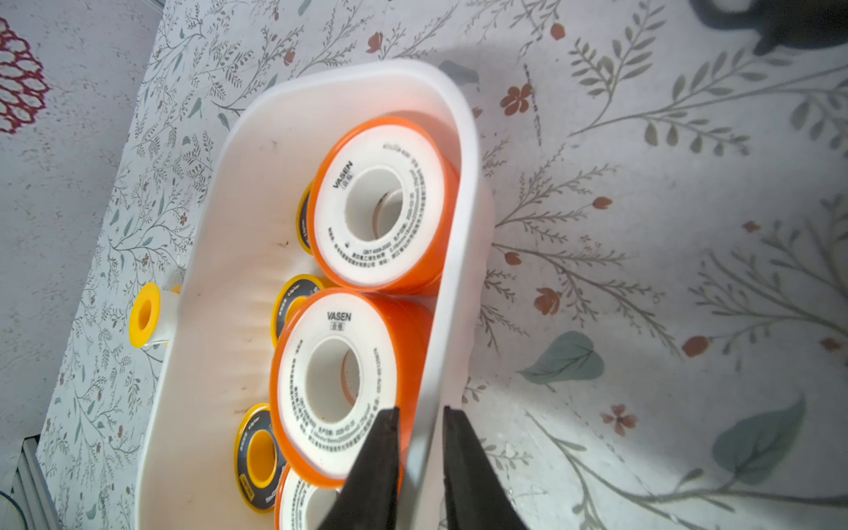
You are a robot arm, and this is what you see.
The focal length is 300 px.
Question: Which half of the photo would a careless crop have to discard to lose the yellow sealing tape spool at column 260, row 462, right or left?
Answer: Left

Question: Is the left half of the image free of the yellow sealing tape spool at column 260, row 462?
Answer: No

